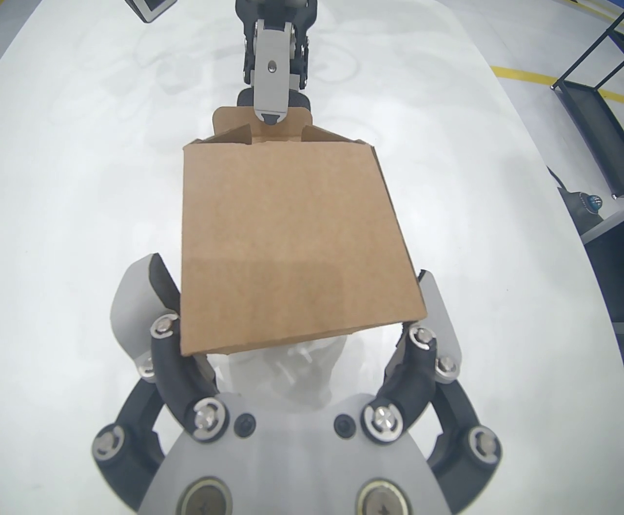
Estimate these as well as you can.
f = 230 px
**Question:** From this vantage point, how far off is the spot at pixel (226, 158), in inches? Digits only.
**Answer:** 3.7

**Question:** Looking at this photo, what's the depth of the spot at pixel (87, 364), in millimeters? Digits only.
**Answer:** 132

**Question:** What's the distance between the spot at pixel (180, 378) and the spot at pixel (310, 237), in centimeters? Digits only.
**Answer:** 6.1

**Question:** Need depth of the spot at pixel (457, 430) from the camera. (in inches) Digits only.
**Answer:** 2.6

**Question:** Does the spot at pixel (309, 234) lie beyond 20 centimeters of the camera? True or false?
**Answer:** False.

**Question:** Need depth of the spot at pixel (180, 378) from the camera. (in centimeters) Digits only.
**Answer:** 6.8

